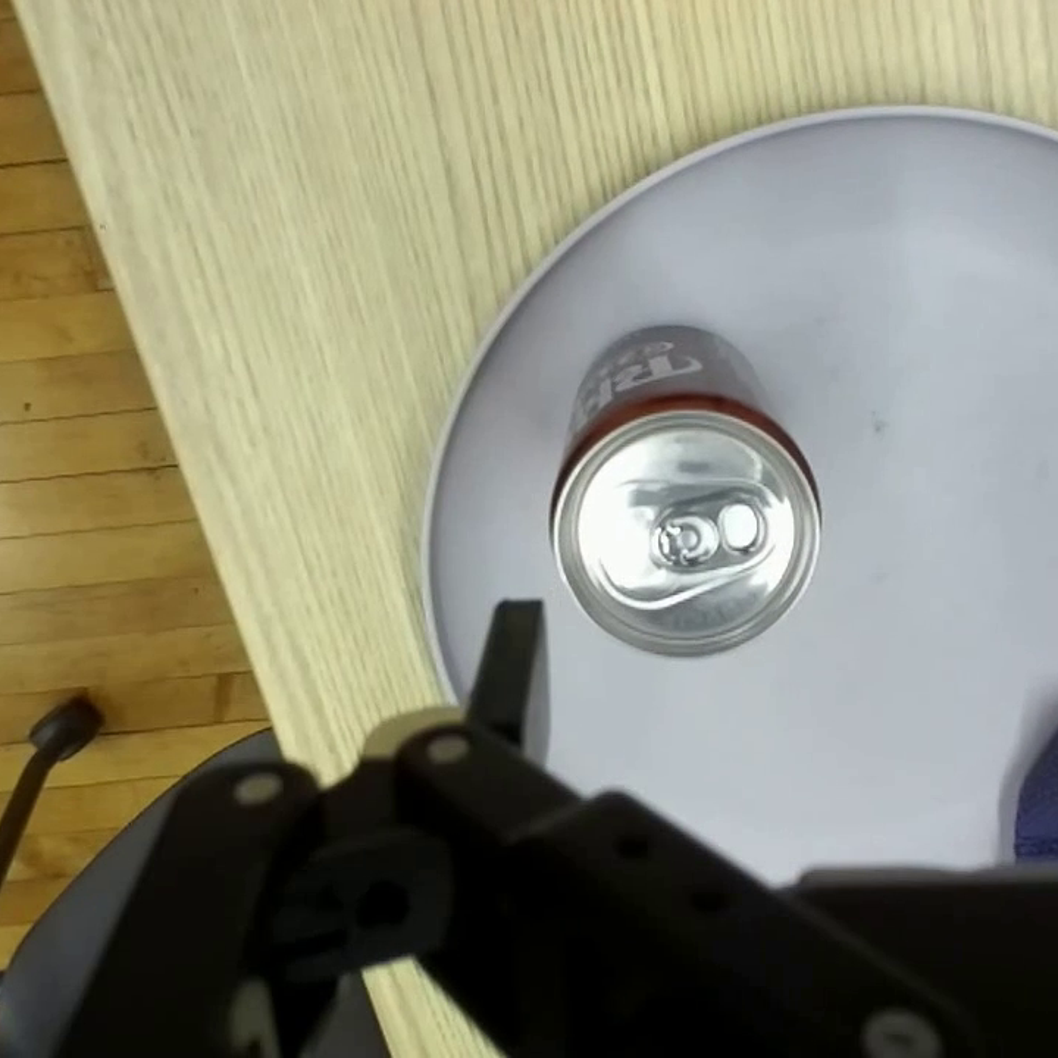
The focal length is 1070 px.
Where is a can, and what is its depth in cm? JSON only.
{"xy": [686, 497], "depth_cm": 21.7}
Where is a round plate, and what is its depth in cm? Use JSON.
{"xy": [986, 310], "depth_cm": 30.9}
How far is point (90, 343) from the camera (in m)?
1.035
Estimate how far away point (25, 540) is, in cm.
111.0
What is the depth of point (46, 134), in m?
0.964
